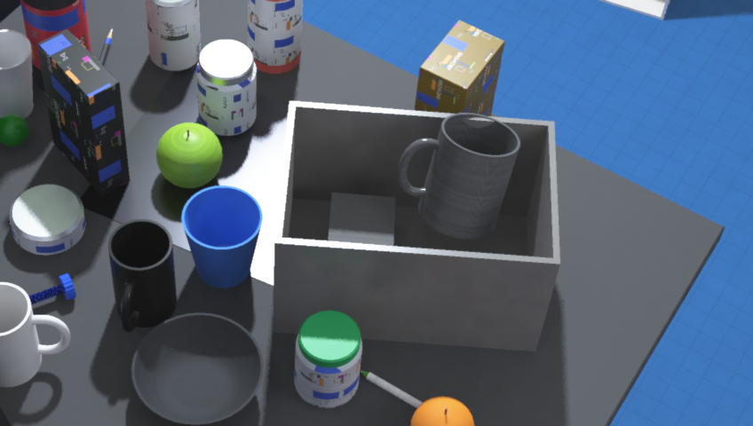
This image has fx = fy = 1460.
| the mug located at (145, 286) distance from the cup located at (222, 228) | 0.5 ft |
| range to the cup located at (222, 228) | 5.6 ft |
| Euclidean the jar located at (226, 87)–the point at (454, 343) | 1.4 ft |
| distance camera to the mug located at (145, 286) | 5.2 ft |
